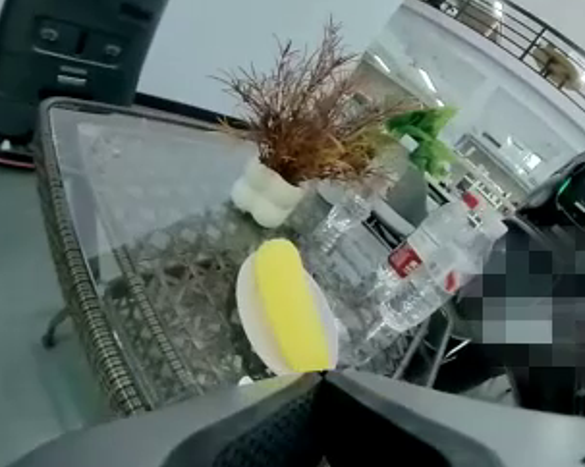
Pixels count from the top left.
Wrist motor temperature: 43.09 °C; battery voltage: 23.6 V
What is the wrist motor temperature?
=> The wrist motor temperature is 43.09 °C.
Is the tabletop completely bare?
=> No, it isn't.
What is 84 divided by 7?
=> 12
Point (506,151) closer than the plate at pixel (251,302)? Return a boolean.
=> False
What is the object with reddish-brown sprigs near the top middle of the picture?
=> It is a plant in a white pot.
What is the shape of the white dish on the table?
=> Oval
